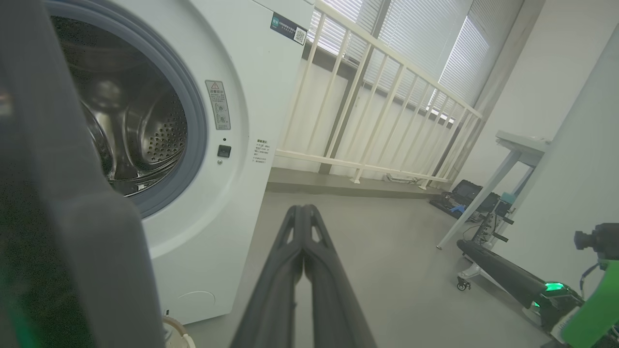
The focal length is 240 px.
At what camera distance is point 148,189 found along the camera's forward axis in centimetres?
39.5

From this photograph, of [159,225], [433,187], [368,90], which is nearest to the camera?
[159,225]

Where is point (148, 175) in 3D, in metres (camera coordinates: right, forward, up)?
(-0.266, 0.394, -0.014)

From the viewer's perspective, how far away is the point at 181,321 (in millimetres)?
526

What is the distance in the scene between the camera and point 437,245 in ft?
4.501

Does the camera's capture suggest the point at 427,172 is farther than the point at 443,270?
Yes

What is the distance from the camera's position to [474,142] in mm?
2263

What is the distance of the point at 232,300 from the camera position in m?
0.578

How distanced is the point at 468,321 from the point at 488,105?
1988 mm

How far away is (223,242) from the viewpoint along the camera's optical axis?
488 mm

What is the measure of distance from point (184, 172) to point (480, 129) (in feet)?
8.552

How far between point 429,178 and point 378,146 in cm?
75.4

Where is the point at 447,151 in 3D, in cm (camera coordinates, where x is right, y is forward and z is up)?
(122.8, 211.3, 14.0)

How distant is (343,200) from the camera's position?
5.250ft

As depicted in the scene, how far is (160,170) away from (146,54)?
18.2 cm

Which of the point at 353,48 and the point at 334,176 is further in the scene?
the point at 334,176

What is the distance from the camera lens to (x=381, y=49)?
1285 millimetres

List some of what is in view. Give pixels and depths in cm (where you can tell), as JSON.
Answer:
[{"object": "white wall", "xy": [570, 169]}, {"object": "black case", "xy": [464, 193], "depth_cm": 211.8}, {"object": "white railing", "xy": [377, 96], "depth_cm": 147.7}]
